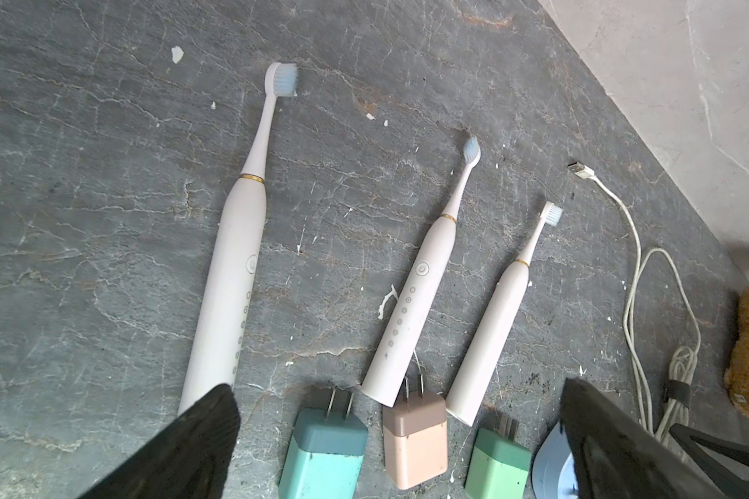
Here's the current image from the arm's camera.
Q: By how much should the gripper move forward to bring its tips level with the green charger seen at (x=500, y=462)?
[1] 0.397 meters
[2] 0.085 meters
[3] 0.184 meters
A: [2] 0.085 meters
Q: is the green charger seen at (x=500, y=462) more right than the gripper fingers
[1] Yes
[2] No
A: [1] Yes
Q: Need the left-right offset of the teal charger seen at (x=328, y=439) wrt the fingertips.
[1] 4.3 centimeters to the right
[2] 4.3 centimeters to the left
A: [2] 4.3 centimeters to the left
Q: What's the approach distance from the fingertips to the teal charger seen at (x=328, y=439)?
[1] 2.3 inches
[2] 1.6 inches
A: [1] 2.3 inches
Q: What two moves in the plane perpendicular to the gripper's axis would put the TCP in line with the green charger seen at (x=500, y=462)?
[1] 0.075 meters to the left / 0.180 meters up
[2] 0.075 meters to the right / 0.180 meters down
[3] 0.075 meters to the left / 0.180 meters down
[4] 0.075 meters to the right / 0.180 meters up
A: [2] 0.075 meters to the right / 0.180 meters down
